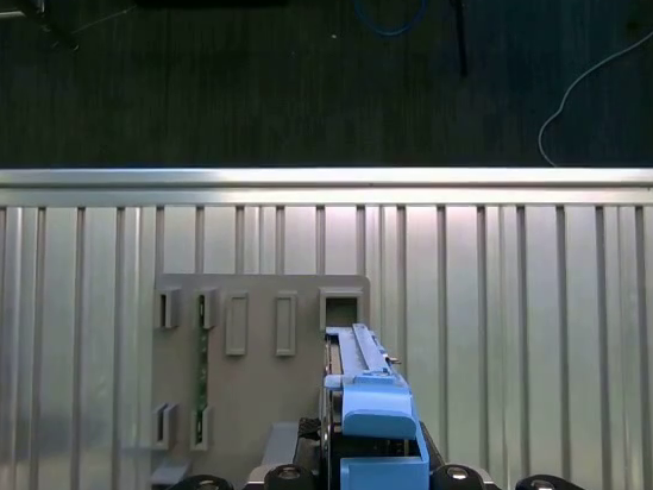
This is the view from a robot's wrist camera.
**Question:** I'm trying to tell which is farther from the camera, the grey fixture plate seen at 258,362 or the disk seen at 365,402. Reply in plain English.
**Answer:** Comparing the grey fixture plate seen at 258,362 with the disk seen at 365,402, the object at greater depth is the grey fixture plate.

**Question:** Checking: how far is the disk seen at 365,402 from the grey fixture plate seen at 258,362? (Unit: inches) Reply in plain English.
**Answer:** The disk seen at 365,402 and the grey fixture plate seen at 258,362 are 13.7 in apart.

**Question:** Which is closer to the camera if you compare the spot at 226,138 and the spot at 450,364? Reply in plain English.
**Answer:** Between the spot at 450,364 and the spot at 226,138, the nearer to the camera turns out to be the spot at 450,364.

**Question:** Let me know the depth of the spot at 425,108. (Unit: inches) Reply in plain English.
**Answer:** The spot at 425,108 is at a depth of 50.9 in.

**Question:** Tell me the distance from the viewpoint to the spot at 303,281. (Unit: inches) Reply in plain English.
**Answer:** As far as I can tell, the spot at 303,281 is 17.8 in from the camera.

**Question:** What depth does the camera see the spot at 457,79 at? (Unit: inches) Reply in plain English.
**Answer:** Looking through the camera, the spot at 457,79 is about 51.0 in away.

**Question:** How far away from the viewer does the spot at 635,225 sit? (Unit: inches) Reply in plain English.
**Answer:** In camera coordinates, the spot at 635,225 has a depth of 18.1 in.

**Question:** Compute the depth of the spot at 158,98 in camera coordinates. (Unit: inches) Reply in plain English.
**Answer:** The spot at 158,98 is at a depth of 51.7 in.

